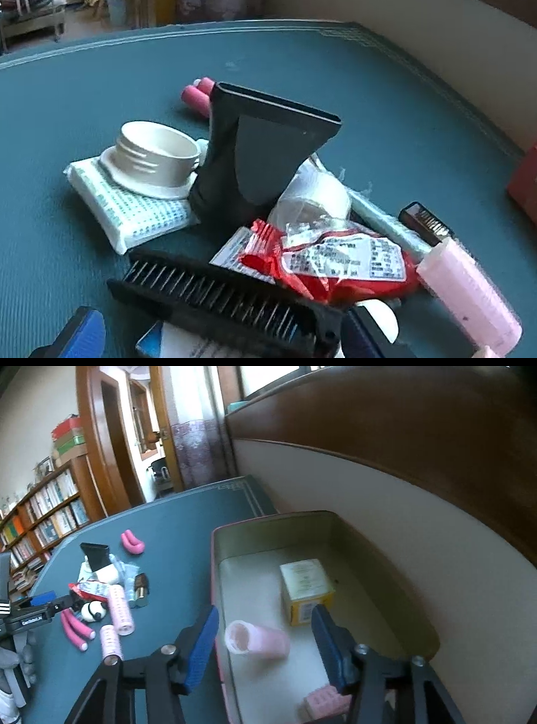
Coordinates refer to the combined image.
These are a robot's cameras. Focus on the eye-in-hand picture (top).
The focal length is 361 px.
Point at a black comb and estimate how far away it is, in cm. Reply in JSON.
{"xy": [222, 306], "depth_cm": 13.9}
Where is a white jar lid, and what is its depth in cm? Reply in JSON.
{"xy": [157, 152], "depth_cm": 19.1}
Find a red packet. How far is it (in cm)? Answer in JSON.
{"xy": [334, 265], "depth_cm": 14.0}
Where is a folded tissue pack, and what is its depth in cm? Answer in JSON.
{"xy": [127, 205], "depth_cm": 18.6}
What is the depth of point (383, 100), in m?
0.354
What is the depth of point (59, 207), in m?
0.222
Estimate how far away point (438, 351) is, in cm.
15.9
